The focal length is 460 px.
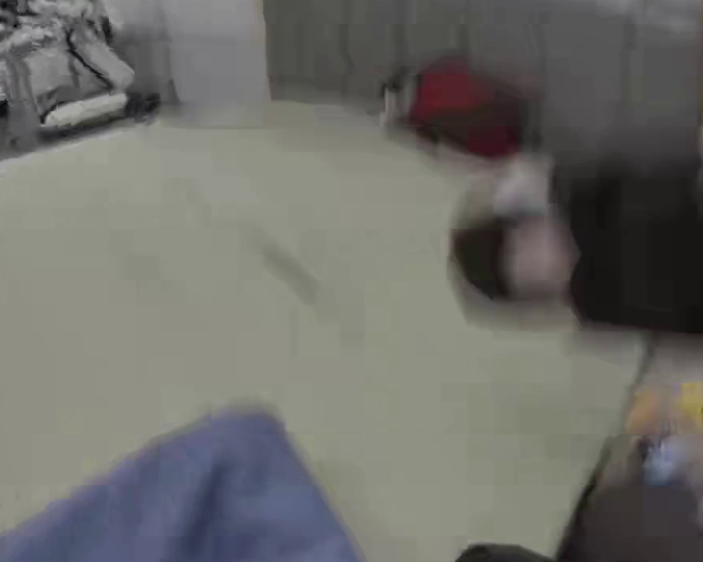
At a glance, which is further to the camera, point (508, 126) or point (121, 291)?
point (508, 126)

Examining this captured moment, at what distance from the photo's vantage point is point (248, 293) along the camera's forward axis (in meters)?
0.410

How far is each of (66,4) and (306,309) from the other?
240.8cm

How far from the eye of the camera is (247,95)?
2.905 metres

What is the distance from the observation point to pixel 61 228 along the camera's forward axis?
504 millimetres

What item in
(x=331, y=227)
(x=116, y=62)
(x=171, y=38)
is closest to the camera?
(x=331, y=227)

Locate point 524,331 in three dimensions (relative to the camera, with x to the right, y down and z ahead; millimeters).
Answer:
(165, 43, 420)

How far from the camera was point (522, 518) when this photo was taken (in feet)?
0.814

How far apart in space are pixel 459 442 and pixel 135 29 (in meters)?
3.828

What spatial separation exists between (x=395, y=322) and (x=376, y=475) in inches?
6.43

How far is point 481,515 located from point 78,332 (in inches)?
13.23

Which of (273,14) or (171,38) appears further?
(171,38)

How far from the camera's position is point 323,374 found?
1.089 ft

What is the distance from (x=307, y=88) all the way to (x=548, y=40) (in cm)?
67.7

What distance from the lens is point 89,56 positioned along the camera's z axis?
206.5 centimetres

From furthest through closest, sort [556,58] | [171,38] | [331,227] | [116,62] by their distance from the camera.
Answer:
[171,38]
[116,62]
[556,58]
[331,227]

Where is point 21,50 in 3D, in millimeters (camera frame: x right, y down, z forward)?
(-2466, -1999, 2708)

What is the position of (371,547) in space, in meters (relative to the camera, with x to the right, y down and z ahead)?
(0.019, 0.141, 0.219)

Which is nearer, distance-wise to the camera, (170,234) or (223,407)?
(223,407)

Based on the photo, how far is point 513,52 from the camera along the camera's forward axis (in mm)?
822

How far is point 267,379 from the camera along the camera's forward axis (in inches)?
12.56

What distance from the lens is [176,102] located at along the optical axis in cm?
318.9

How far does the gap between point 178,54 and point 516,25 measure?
9.523 feet
